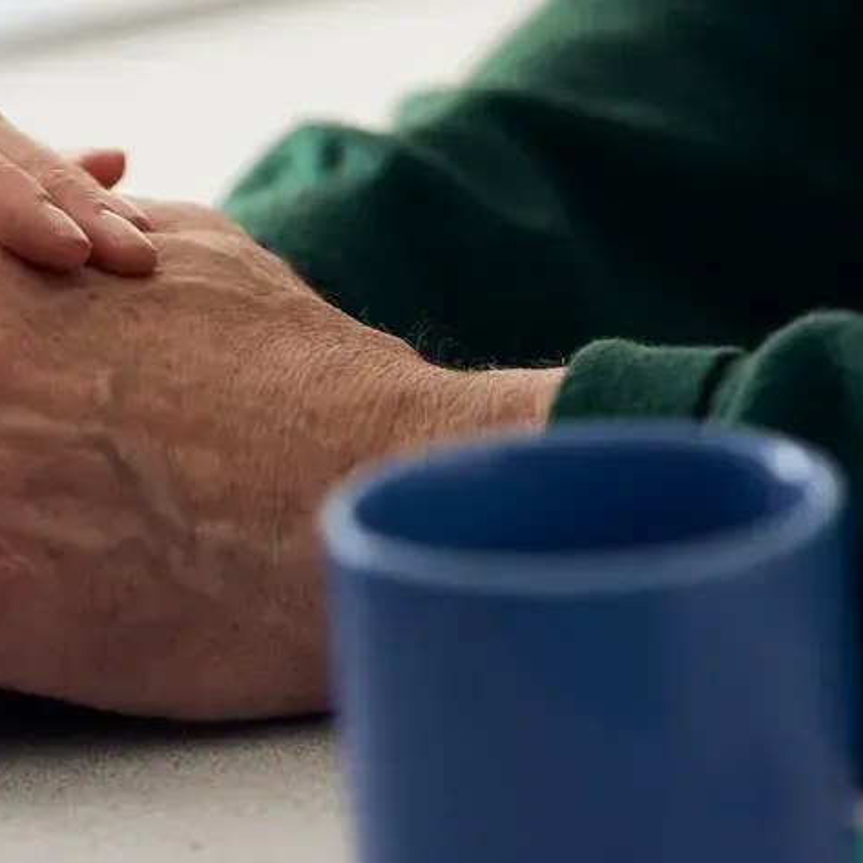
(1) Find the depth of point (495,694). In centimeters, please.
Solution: As far as I can tell, point (495,694) is 53.4 centimeters from the camera.
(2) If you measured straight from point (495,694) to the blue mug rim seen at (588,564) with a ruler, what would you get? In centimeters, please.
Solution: distance from point (495,694) to the blue mug rim seen at (588,564) is roughly 2.5 centimeters
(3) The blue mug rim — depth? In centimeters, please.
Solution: In camera coordinates, the blue mug rim has a depth of 53.1 centimeters.
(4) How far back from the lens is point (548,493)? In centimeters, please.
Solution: Point (548,493) sits 56.2 centimeters from the camera.
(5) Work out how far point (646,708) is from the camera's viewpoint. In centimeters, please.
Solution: In camera coordinates, point (646,708) has a depth of 53.0 centimeters.
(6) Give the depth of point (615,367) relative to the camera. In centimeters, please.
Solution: Point (615,367) sits 73.7 centimeters from the camera.
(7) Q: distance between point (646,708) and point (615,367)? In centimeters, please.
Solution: A straight line from point (646,708) to point (615,367) would be 21.8 centimeters long.
